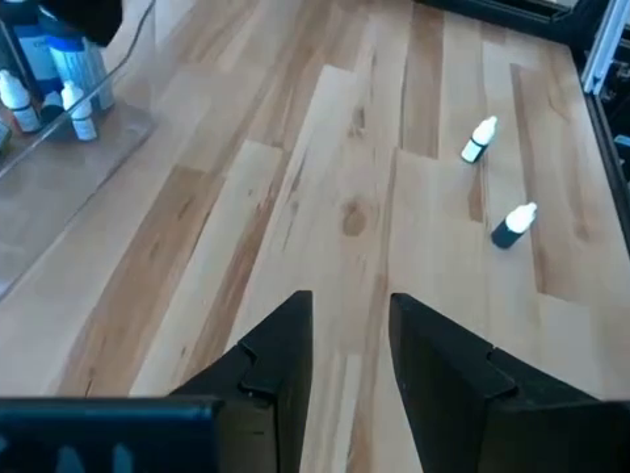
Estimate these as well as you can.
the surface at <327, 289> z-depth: 307 mm
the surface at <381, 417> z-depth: 262 mm
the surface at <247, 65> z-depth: 443 mm
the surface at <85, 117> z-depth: 338 mm
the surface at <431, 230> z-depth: 357 mm
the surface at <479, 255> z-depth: 351 mm
